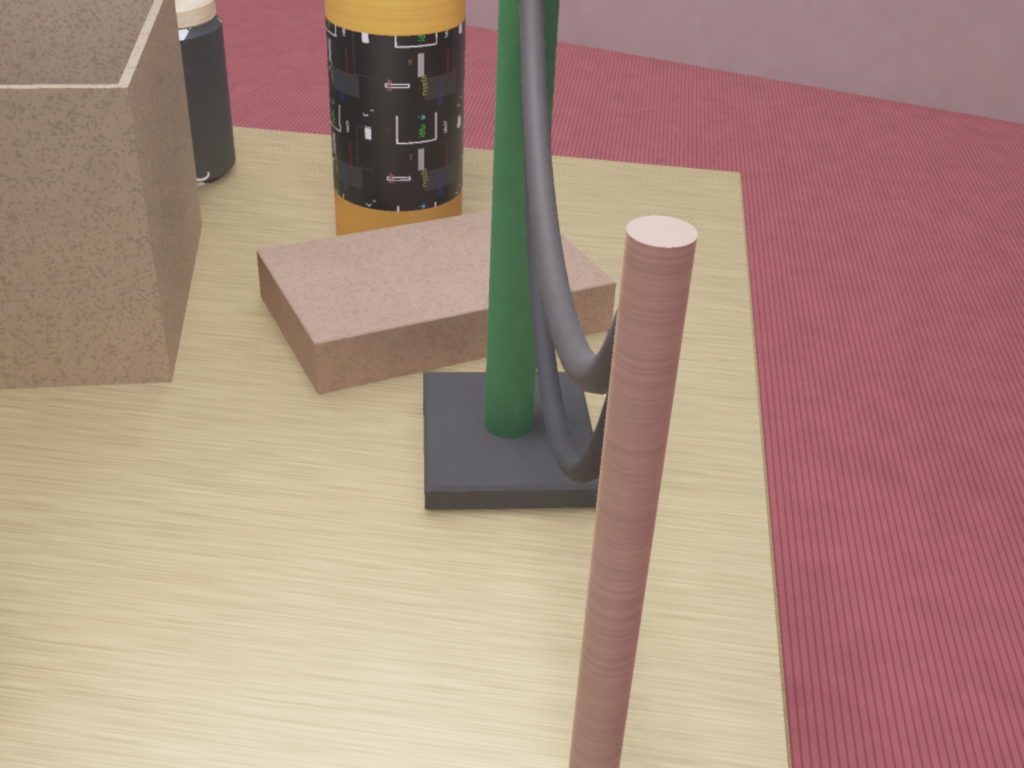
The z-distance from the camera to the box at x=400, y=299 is 65.7 cm.
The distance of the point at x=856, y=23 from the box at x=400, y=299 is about 303.4 cm.
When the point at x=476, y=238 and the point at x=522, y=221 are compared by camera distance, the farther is the point at x=476, y=238.
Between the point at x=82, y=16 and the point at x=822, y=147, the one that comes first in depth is the point at x=82, y=16.
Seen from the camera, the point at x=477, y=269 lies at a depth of 69.2 cm.
